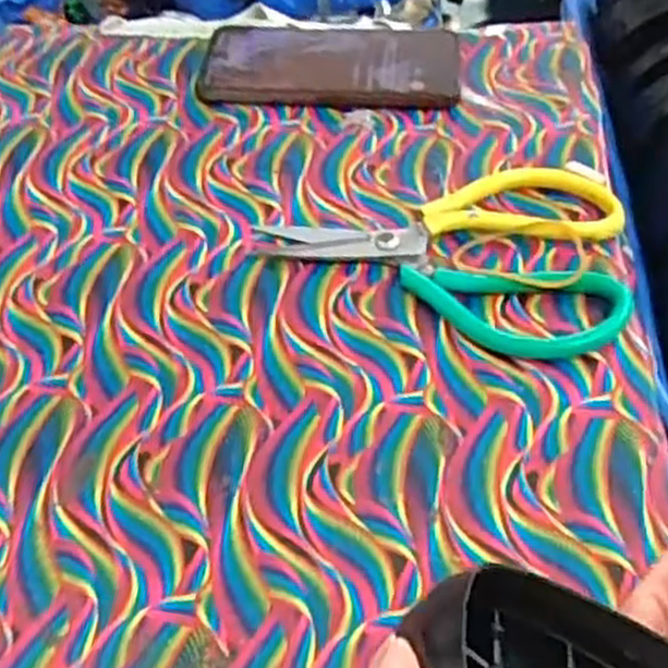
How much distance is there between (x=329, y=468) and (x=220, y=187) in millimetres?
197

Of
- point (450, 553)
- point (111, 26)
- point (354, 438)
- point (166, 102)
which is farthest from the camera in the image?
point (111, 26)

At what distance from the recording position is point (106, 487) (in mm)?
369

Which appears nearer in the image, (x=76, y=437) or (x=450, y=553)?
(x=450, y=553)

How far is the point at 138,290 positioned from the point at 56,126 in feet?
0.531

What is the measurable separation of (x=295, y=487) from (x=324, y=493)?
12 mm

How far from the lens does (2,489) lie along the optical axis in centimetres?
37.1

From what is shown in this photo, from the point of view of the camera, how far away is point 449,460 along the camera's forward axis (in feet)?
1.201

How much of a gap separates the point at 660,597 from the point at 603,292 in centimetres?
18.9

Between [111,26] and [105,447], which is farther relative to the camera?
[111,26]

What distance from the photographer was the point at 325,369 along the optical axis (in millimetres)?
402

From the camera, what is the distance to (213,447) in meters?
0.375

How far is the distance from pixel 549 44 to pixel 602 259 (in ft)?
0.693

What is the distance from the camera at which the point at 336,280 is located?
44.1 cm

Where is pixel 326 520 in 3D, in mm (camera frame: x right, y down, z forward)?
(-3, 75, 353)

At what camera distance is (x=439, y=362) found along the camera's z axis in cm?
40.1

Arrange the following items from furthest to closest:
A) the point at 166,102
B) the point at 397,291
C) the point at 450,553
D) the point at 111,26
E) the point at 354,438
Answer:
the point at 111,26 → the point at 166,102 → the point at 397,291 → the point at 354,438 → the point at 450,553

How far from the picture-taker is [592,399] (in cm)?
38.0

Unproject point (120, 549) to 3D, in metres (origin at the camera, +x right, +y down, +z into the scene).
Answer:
(-0.084, 0.085, 0.348)

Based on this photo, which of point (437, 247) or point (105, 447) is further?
point (437, 247)

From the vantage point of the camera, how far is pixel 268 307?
432 millimetres

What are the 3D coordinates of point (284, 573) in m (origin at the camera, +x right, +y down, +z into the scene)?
(-0.019, 0.092, 0.338)

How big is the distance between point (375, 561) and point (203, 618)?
0.222 feet
